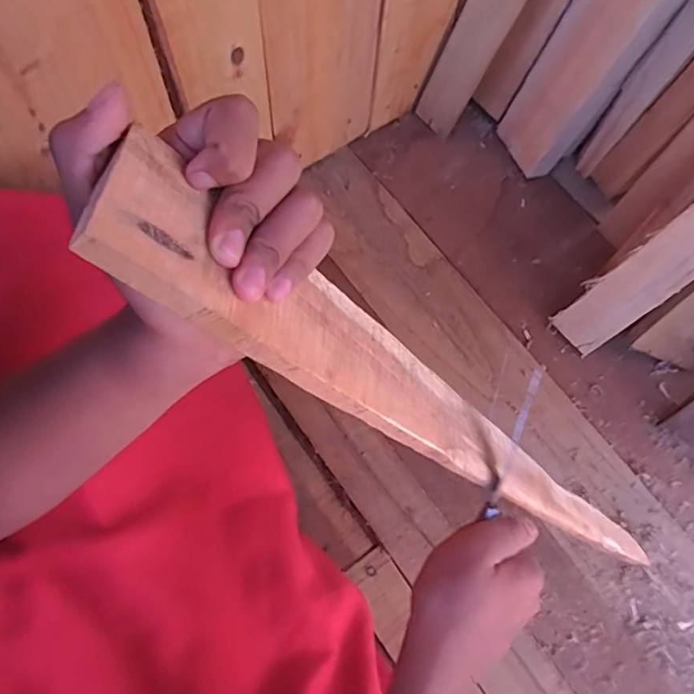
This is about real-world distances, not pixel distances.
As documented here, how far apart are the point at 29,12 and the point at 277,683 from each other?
517 millimetres

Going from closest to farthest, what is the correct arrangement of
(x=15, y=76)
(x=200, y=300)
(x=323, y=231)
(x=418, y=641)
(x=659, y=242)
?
(x=200, y=300)
(x=323, y=231)
(x=418, y=641)
(x=15, y=76)
(x=659, y=242)

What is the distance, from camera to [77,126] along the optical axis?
7.89 inches

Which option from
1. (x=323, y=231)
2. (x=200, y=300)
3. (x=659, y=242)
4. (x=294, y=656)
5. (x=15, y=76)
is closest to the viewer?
(x=200, y=300)

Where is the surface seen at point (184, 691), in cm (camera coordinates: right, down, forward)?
(-11.5, 24.1, 38.3)

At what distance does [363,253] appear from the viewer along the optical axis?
0.69 m

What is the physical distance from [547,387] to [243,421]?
35.5 cm

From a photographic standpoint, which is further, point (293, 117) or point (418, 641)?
point (293, 117)

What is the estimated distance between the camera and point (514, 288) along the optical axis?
2.253 feet

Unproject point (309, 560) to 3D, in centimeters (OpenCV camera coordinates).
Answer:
(-3.6, 19.5, 50.4)

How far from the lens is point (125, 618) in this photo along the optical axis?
38.0 cm

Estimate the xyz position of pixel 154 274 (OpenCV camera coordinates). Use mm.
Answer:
(-71, -26, 201)

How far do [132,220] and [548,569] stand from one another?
1.752ft

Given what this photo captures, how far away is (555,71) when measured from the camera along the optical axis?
672mm

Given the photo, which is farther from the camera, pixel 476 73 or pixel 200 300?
pixel 476 73

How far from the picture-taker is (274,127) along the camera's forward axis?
0.63 metres

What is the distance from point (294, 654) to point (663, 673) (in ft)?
1.21

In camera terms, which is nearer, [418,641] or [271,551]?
[418,641]

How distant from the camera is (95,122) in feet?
0.66

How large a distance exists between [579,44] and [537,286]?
0.891 ft

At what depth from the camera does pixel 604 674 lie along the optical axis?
535 millimetres

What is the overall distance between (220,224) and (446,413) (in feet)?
0.60

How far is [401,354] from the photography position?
32.0 centimetres
